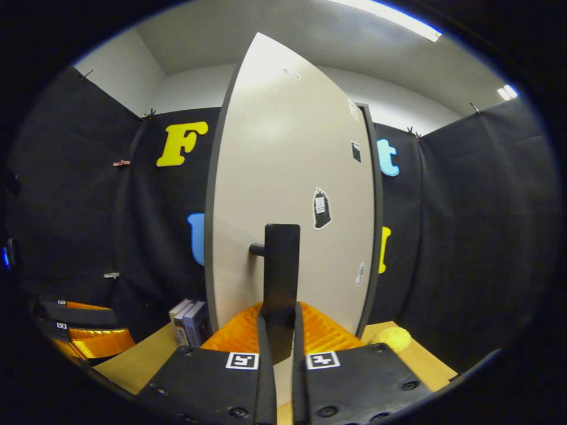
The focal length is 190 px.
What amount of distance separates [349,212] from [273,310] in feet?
0.758

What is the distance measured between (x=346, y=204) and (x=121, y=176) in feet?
3.963

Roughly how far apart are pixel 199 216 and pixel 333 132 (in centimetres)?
77.0

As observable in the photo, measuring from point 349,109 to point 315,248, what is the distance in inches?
13.82

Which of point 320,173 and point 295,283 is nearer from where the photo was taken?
point 295,283

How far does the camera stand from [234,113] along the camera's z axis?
154mm

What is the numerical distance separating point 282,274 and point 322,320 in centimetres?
4.8

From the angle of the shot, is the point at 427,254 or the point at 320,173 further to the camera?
the point at 427,254

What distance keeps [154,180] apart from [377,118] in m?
1.573

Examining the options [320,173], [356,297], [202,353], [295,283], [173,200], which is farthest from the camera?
[173,200]

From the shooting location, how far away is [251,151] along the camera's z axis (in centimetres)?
16.6

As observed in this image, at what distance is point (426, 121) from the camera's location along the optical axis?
4.365 ft

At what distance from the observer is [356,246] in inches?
12.77

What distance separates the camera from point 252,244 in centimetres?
15.9

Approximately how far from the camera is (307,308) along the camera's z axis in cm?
13.2

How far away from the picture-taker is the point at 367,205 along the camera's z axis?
1.193 feet

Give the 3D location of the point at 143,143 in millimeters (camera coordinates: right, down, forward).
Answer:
(-863, -497, 867)

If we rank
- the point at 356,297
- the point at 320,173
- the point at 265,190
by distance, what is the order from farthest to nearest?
the point at 356,297 > the point at 320,173 > the point at 265,190

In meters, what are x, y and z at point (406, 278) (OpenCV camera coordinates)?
(0.776, 0.462, 0.941)

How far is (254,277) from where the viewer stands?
159 mm

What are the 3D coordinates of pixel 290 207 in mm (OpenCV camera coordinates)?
(8, -6, 201)

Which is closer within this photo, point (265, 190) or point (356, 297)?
point (265, 190)

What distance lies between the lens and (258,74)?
0.173 meters
